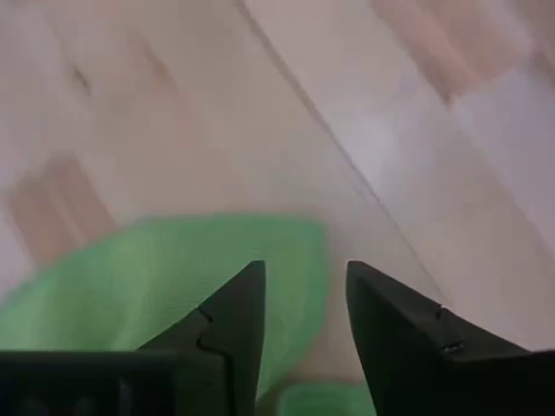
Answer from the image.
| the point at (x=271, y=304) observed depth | 0.14m |
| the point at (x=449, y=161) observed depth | 0.15m |
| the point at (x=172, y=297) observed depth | 0.14m |
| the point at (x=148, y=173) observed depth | 0.15m |
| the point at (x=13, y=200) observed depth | 0.15m |
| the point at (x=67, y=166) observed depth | 0.16m |
